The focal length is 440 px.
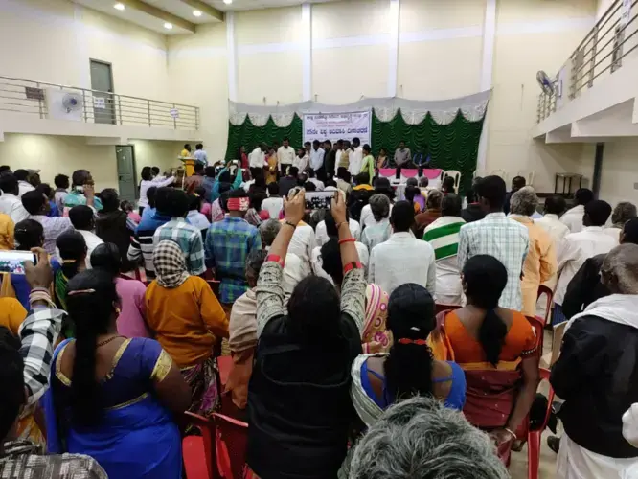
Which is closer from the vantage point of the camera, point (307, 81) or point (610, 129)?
point (610, 129)

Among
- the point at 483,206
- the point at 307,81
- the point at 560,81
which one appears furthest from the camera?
the point at 307,81

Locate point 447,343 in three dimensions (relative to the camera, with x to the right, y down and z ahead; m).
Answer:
(0.48, 0.39, 1.64)

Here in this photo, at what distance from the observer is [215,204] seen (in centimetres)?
516

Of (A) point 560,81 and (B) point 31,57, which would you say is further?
(B) point 31,57

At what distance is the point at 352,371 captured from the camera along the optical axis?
1.28 m

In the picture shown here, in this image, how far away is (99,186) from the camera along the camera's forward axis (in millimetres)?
12102

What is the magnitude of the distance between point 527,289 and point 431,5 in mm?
11299

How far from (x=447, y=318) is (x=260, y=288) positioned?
0.73 meters

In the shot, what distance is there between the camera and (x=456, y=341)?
164cm

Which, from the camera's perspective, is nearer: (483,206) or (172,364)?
(172,364)

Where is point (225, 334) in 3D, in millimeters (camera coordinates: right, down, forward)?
(-476, 486, 2236)

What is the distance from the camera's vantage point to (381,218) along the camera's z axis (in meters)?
3.55

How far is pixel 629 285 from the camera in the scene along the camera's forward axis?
5.18ft

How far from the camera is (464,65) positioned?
1193 centimetres

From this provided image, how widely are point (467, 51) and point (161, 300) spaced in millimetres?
12081

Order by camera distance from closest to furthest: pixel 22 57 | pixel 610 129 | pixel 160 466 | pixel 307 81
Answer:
pixel 160 466
pixel 610 129
pixel 22 57
pixel 307 81

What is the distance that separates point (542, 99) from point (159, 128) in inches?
411

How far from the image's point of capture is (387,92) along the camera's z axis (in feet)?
41.2

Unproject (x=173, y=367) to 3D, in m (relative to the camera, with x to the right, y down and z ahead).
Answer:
(-0.49, 0.43, 1.48)

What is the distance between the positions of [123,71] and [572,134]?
1227 centimetres

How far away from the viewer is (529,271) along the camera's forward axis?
9.82ft

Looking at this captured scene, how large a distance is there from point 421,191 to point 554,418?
4.46 metres
